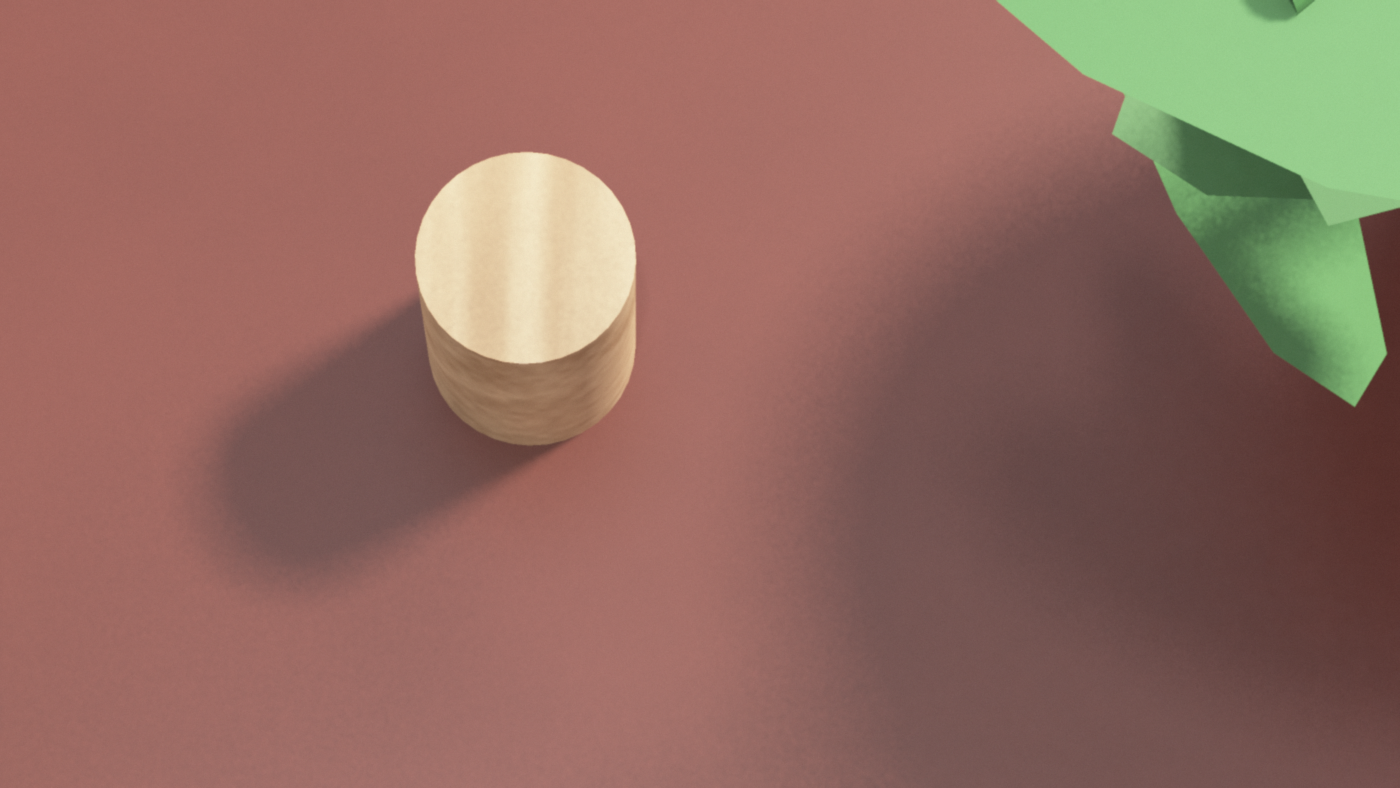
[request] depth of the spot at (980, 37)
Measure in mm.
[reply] 633 millimeters
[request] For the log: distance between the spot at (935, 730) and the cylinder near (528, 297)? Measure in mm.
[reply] 79 millimeters
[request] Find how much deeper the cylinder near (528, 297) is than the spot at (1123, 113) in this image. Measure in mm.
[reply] 248 millimeters
